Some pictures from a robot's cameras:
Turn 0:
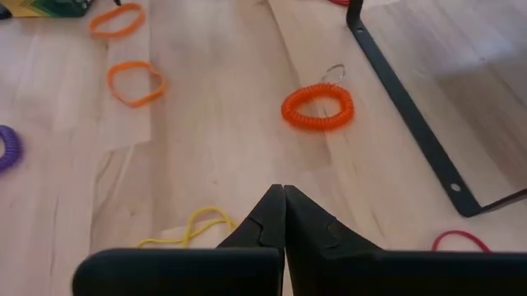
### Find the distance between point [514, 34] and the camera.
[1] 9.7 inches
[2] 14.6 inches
1

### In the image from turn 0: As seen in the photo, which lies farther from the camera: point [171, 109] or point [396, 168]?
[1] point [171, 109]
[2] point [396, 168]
1

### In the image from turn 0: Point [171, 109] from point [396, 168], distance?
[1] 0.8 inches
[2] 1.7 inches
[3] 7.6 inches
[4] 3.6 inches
3

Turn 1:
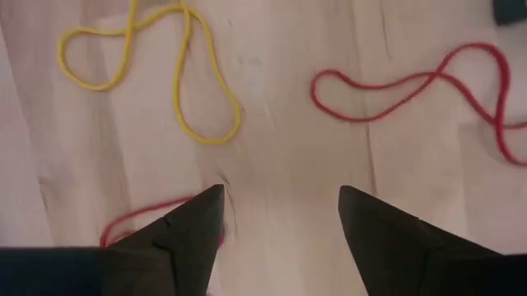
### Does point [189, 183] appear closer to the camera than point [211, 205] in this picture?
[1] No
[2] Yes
1

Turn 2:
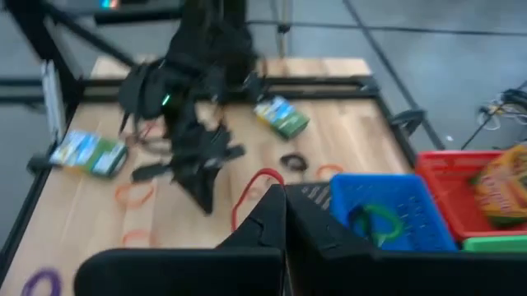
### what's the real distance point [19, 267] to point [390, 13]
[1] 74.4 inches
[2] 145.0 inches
2

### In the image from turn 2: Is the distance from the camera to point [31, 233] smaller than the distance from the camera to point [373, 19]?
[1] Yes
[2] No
1

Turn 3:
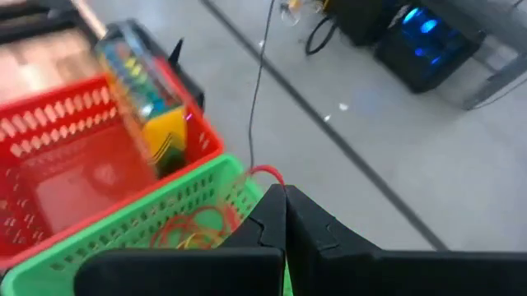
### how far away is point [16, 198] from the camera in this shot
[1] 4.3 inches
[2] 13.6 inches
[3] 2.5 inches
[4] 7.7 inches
4

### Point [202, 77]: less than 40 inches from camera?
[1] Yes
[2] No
2

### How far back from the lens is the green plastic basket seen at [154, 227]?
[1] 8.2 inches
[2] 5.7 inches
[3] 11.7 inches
1

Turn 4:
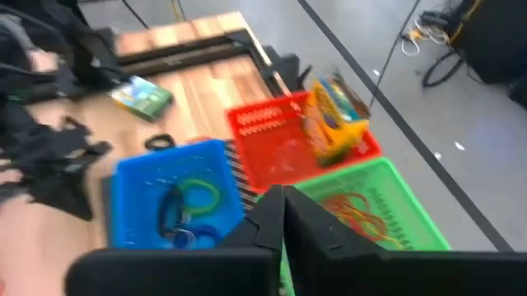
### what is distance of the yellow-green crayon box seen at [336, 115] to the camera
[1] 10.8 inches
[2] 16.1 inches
1

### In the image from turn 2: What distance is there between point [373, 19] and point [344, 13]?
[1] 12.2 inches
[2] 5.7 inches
1

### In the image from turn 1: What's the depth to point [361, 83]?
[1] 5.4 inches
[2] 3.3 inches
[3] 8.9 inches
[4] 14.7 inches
1

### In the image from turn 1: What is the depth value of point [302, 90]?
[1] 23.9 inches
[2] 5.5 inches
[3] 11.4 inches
2

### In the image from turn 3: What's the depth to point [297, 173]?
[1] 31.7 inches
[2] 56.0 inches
2

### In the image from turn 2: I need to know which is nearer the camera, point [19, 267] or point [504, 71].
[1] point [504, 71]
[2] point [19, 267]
2

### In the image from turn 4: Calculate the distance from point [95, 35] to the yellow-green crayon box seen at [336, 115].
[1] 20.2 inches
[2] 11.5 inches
1

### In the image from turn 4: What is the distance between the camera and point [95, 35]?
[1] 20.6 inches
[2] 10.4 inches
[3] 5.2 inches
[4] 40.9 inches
1

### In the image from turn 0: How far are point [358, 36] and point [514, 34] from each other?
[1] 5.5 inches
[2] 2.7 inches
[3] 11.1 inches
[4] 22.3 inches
1

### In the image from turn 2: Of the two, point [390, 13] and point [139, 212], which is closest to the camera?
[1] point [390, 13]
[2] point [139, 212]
2

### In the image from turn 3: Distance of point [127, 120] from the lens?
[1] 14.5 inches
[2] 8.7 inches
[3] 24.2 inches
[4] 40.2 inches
2

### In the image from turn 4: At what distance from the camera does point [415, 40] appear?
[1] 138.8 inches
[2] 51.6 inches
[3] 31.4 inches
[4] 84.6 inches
4

